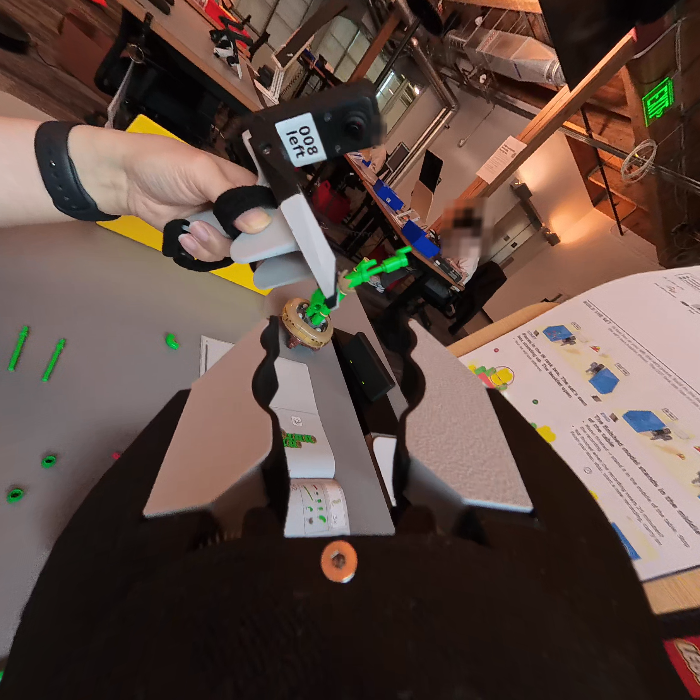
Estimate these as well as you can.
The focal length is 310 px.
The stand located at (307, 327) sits 50.9 cm from the camera.
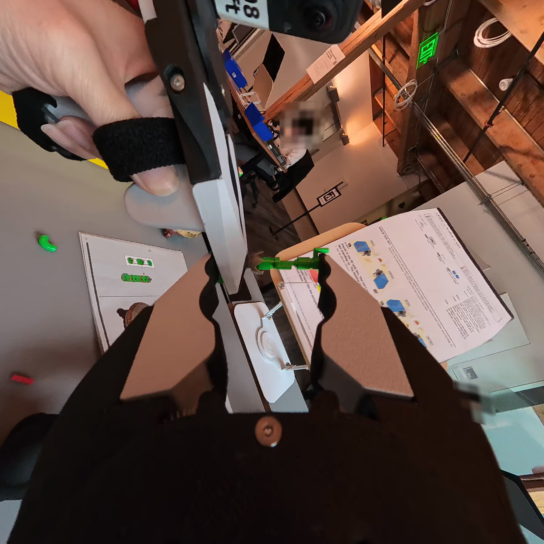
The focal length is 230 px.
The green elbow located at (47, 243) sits 26.9 cm from the camera.
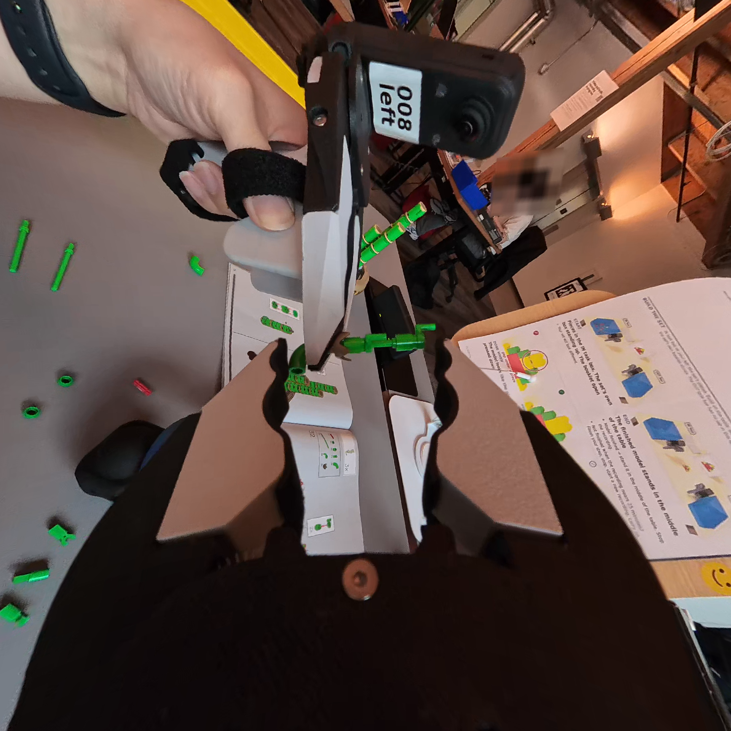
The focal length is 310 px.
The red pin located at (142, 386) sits 25.4 cm from the camera.
